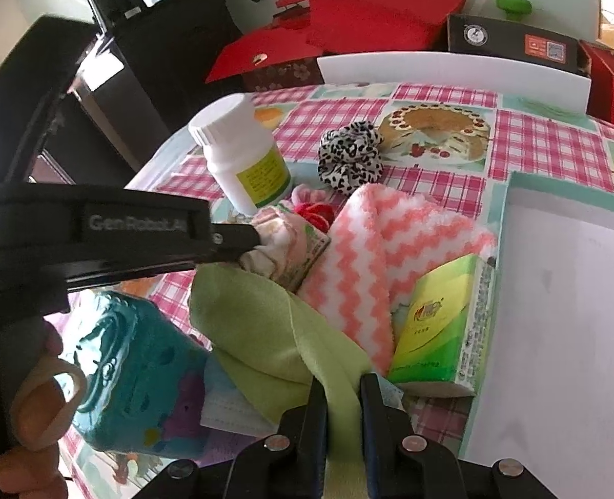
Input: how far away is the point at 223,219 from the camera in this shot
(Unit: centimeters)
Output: 29.8 centimeters
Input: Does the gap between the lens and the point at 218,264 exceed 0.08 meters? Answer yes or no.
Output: yes
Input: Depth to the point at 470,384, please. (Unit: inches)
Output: 4.1 inches
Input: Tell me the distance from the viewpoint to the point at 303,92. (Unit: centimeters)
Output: 42.1 centimeters
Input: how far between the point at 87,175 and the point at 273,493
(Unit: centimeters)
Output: 76.9 centimeters
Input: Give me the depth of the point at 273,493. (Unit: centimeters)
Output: 5.6 centimeters
